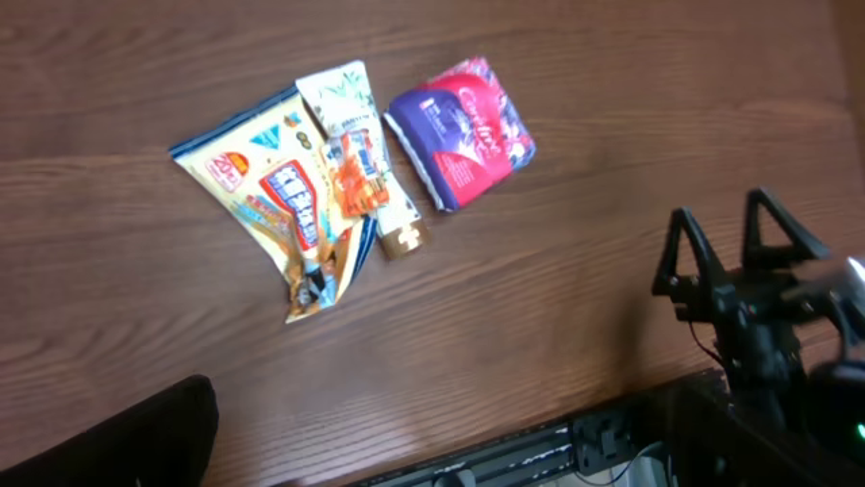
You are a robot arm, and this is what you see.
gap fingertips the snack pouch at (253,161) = 37.4 centimetres.
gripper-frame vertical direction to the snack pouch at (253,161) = Down.
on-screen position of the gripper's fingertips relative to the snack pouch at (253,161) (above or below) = Below.
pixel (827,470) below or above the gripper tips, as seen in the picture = Below.
